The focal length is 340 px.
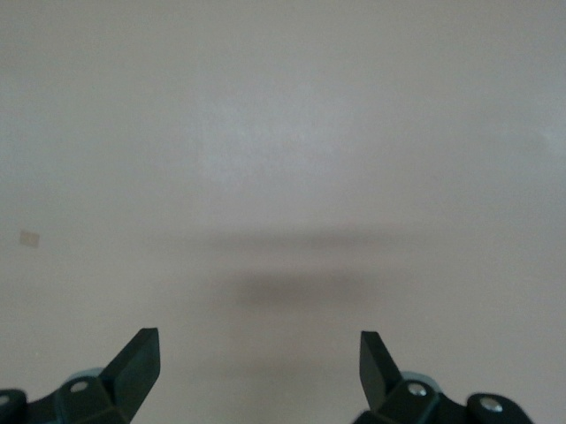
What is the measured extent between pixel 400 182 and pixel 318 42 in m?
0.252

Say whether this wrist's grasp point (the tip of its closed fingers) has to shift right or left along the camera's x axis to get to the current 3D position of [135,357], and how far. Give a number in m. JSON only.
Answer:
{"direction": "left", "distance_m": 0.044}

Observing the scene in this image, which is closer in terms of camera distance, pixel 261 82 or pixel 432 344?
pixel 261 82

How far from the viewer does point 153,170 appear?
1.765ft

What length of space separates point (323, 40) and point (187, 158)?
0.914 feet

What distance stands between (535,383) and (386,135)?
0.500 m

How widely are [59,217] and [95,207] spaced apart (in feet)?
0.202

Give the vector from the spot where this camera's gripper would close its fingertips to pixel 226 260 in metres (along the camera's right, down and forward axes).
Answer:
(-0.084, 0.016, 0.390)

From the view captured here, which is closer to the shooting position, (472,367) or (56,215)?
(56,215)

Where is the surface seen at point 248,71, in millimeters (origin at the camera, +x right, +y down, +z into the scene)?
(-56, -218, 526)

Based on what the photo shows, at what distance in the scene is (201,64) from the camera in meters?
0.524

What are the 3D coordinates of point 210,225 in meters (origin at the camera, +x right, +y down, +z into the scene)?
(-0.120, 0.020, 0.548)

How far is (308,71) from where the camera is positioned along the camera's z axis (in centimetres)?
52.8

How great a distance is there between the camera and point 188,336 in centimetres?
56.6

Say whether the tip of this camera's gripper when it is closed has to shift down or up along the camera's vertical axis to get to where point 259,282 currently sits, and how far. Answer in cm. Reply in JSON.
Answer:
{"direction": "down", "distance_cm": 5.3}

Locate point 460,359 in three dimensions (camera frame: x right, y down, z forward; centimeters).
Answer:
(29.9, 25.1, 57.9)

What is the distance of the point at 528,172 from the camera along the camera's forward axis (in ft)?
1.806

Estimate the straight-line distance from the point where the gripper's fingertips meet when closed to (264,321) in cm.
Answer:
42.0

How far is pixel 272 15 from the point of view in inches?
20.43

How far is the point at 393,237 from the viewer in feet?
1.825

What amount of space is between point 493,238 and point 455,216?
0.074 metres

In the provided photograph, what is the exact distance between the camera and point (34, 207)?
21.26 inches

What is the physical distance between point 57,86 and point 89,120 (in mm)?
71

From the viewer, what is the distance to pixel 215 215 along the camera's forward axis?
21.52 inches
